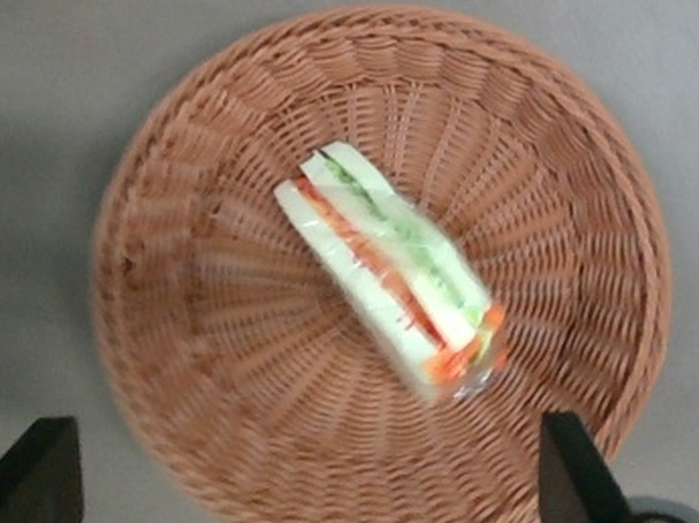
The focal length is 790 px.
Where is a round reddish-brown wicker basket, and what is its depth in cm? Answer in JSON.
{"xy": [254, 384], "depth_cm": 44.4}
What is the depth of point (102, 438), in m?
0.462
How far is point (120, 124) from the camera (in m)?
0.439
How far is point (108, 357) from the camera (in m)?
0.396
